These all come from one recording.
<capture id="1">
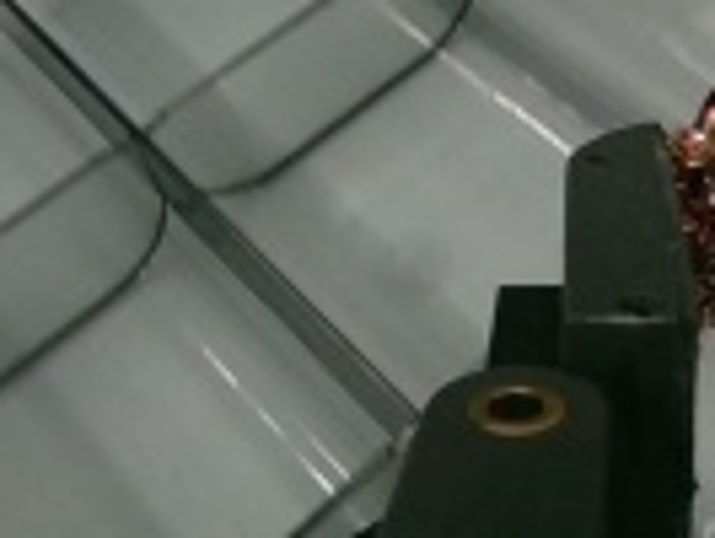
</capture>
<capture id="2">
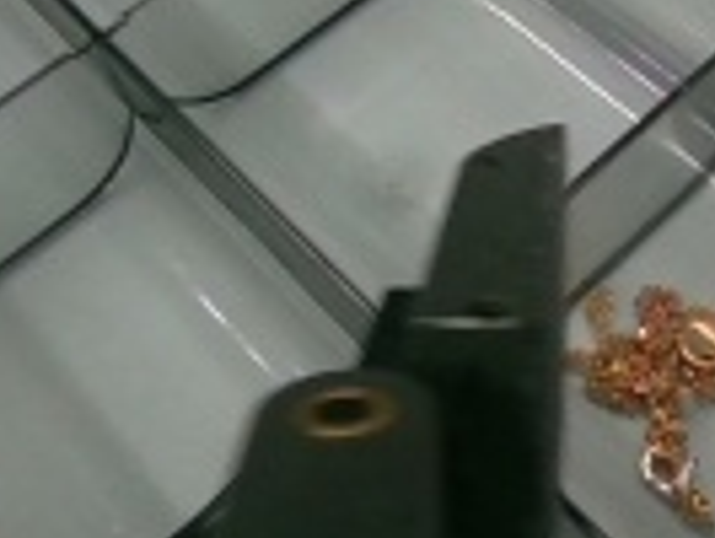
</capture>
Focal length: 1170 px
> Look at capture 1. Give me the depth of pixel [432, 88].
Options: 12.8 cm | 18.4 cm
18.4 cm
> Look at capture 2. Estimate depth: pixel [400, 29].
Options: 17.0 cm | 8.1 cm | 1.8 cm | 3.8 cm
17.0 cm
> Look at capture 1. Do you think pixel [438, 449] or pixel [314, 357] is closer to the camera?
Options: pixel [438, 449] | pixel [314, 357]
pixel [438, 449]
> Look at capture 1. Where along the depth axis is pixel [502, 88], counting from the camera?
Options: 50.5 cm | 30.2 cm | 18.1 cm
18.1 cm
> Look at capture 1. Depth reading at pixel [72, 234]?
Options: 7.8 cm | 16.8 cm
16.8 cm
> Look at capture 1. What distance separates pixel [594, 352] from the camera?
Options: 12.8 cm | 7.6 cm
7.6 cm
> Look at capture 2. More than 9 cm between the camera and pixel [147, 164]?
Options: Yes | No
Yes
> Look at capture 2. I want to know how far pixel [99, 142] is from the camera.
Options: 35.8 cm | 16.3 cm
16.3 cm
